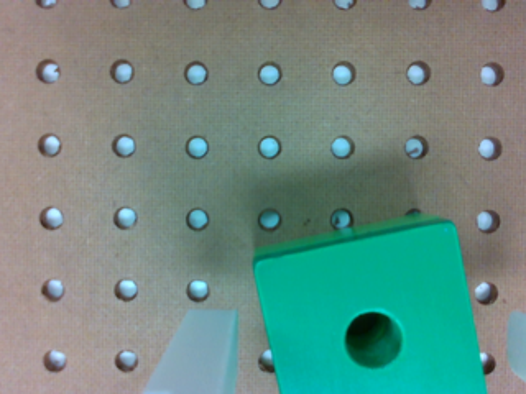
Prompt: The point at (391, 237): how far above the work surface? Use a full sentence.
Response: Measured up from the work surface, the point at (391, 237) is at 31 mm.

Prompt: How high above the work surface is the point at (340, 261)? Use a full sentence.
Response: Relative to the work surface, the height of the point at (340, 261) is 31 mm.

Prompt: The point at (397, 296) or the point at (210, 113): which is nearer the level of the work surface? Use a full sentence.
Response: Of the point at (397, 296) and the point at (210, 113), the point at (210, 113) is lower.

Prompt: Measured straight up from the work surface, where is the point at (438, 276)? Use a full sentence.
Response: Relative to the work surface, the height of the point at (438, 276) is 31 mm.

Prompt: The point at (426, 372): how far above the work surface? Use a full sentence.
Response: The point at (426, 372) is 31 mm above the work surface.

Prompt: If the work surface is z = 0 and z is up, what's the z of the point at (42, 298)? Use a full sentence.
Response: The point at (42, 298) is 0 mm above the work surface.

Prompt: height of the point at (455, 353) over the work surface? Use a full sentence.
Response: The point at (455, 353) is 31 mm above the work surface.

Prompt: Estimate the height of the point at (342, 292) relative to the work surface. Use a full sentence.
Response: The point at (342, 292) is 31 mm above the work surface.

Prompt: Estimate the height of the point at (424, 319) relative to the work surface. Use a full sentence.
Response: The point at (424, 319) is 31 mm above the work surface.

